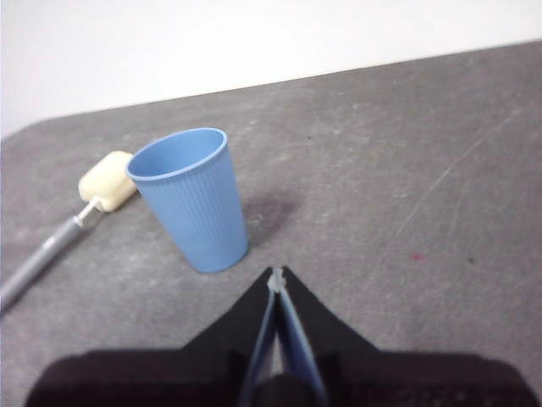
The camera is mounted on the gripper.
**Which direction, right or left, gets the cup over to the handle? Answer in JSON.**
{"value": "left"}

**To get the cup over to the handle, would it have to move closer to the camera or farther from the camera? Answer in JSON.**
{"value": "farther"}

